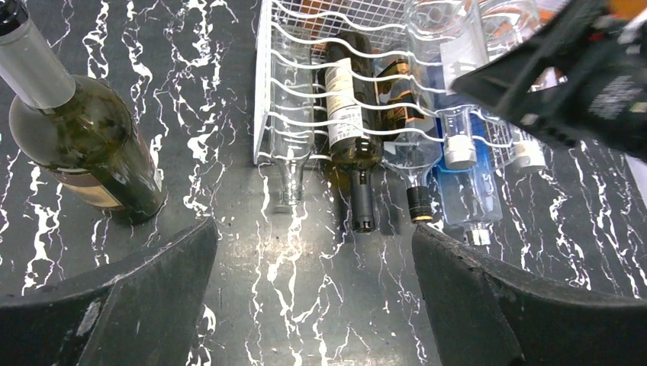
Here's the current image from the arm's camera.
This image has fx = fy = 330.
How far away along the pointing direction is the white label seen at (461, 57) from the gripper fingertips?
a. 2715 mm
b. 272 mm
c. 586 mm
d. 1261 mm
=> b
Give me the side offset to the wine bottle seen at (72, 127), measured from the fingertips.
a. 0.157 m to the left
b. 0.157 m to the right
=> a
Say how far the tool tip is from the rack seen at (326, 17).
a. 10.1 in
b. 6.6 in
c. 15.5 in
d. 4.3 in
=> c
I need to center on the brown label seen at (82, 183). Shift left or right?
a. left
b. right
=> a
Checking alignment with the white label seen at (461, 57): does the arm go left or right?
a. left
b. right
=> b
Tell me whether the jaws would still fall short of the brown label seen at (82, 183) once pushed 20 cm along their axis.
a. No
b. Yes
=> a
